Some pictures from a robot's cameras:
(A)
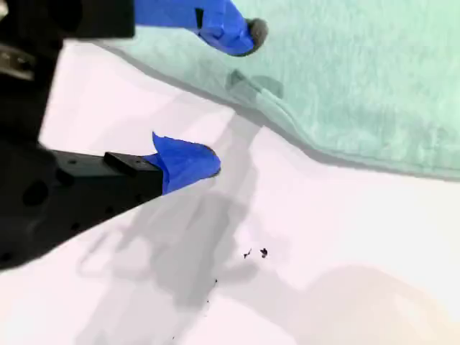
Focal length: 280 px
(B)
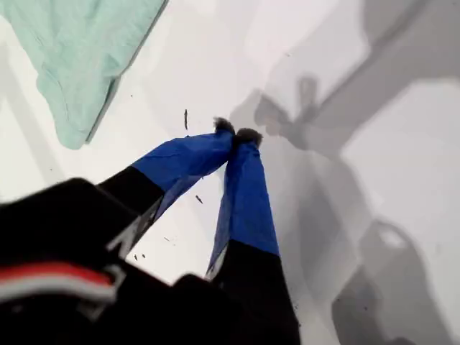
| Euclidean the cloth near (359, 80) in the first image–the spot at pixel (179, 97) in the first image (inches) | 4.8 |
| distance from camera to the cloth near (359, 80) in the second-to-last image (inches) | 6.7 |
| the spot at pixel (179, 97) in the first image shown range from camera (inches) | 8.2 |
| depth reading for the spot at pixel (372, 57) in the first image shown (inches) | 6.8 |
